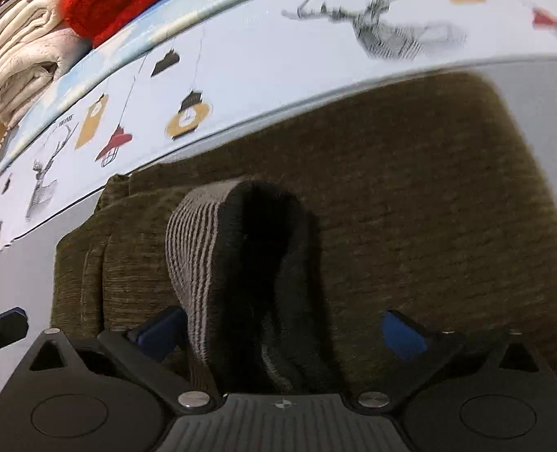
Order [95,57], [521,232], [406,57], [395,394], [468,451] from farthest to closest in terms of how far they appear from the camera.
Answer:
[95,57], [406,57], [521,232], [395,394], [468,451]

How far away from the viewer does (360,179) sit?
0.16 meters

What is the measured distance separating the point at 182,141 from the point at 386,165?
9.00 inches

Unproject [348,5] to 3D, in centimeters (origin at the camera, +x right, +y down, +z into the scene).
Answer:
(8.9, -29.2, 31.5)

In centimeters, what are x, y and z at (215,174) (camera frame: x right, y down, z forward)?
(-4.2, -3.4, 19.7)

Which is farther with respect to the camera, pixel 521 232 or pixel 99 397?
pixel 521 232

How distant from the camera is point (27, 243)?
1.292 ft

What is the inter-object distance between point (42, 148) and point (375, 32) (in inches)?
27.75

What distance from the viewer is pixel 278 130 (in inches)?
7.37

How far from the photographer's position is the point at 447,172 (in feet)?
0.47

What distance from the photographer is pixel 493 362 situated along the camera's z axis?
60 mm

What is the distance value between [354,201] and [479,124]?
89 millimetres

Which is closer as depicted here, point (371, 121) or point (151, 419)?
point (151, 419)

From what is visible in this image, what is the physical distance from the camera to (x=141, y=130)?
1.163 ft

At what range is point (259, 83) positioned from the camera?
0.987 ft

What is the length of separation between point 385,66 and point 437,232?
192 millimetres

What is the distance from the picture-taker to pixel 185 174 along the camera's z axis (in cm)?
20.7
